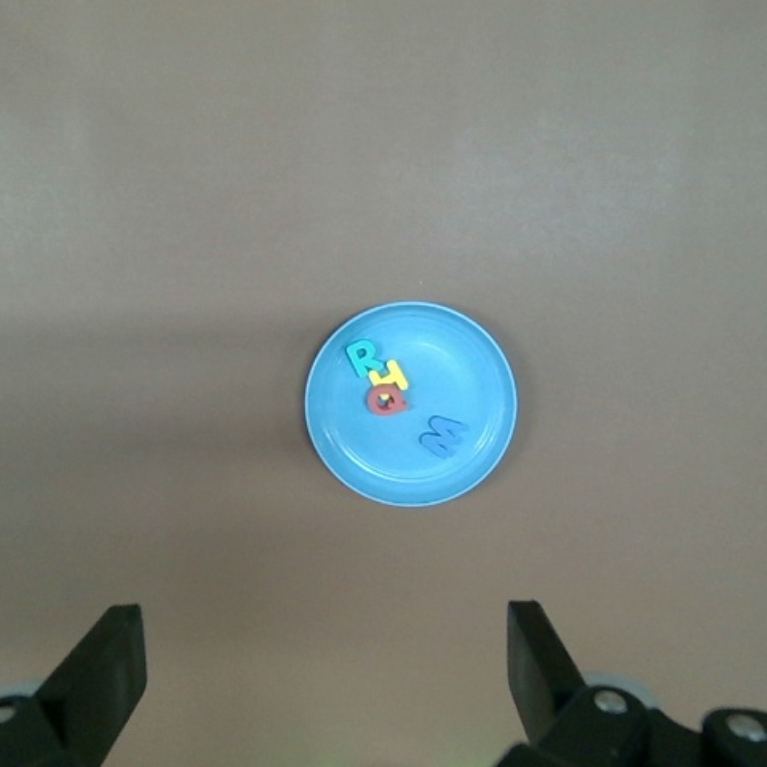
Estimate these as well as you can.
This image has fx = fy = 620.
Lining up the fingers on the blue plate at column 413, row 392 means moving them 2 inches right and 0 inches up.
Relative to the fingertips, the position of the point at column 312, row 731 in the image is lower.
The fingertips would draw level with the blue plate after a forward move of 17 inches.
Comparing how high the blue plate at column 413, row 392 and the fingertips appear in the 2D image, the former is higher.
